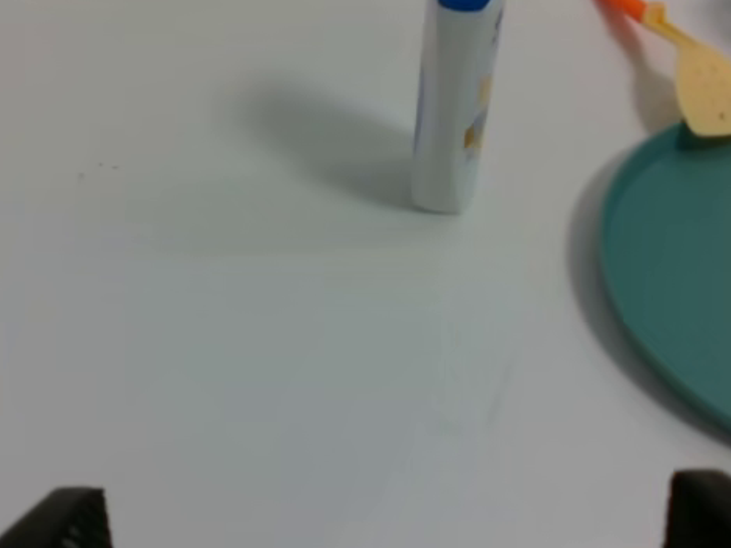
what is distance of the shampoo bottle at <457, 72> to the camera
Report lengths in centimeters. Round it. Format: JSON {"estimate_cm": 40}
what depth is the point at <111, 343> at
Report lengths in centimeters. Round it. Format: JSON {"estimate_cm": 40}
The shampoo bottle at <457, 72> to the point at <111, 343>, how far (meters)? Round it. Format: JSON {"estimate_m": 0.19}
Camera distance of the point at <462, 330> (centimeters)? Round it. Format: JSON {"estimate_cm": 42}
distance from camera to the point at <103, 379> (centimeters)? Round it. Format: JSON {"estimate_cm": 39}
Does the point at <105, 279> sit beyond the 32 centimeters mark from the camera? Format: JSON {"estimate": true}
